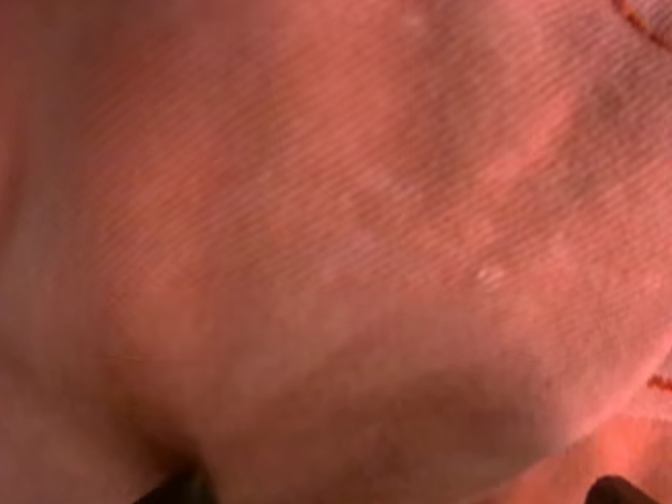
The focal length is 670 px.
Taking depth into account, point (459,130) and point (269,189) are 0.023 meters apart.
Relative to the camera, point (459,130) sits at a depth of 0.072 meters.
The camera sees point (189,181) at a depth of 0.079 meters.
